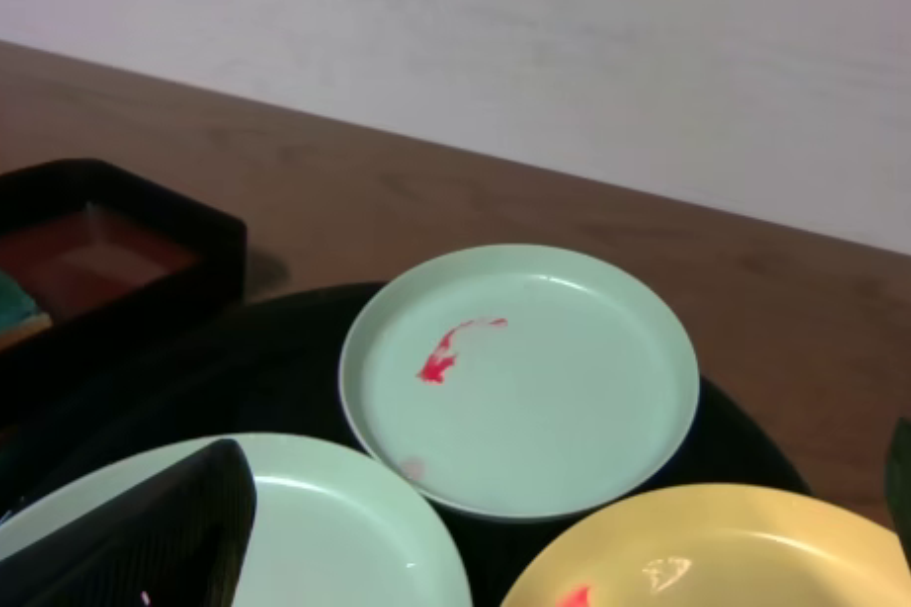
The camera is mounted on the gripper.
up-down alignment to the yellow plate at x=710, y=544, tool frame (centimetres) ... down by 16
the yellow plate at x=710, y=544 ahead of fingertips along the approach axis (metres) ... 0.12
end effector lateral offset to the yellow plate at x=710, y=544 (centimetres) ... right by 7
